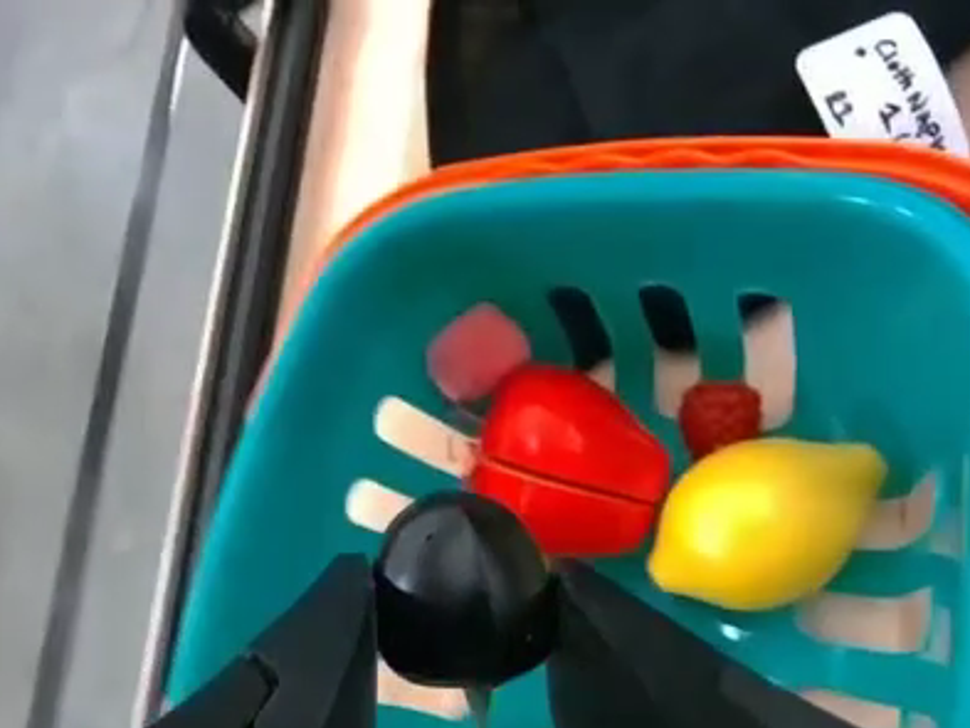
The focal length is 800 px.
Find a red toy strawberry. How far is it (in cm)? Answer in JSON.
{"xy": [719, 408], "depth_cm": 22.4}
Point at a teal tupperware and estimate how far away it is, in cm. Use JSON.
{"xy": [889, 275], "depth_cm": 16.4}
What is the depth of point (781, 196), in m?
0.16
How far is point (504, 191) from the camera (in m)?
0.20
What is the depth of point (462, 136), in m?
0.30
